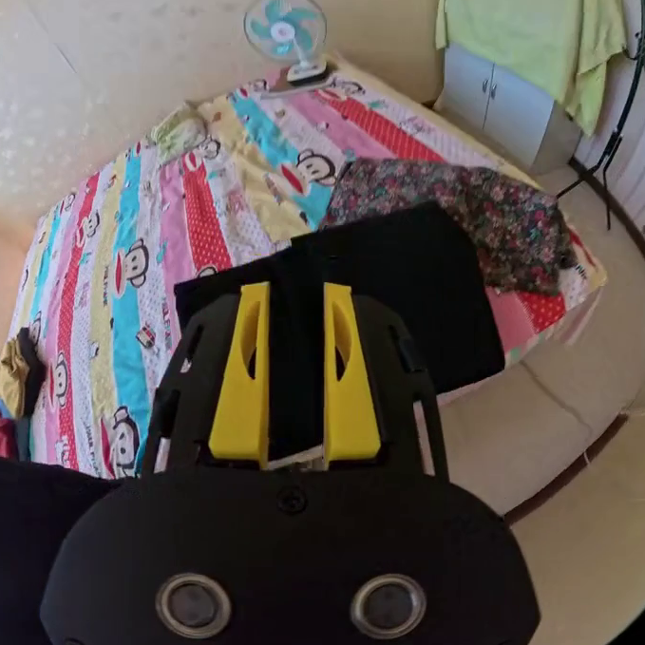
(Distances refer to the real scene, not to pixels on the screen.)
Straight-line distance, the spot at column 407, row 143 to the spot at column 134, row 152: one hundred twenty-six centimetres.
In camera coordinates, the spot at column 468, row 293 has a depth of forty centimetres.
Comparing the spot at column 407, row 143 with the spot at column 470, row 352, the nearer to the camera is the spot at column 470, row 352.
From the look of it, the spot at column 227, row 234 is sixty-three centimetres from the camera.
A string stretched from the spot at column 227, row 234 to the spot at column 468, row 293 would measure fifty-six centimetres.
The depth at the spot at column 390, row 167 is fifty-eight centimetres.
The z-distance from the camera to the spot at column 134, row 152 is ninety-three centimetres.
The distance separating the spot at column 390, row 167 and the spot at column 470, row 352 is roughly forty-seven centimetres.
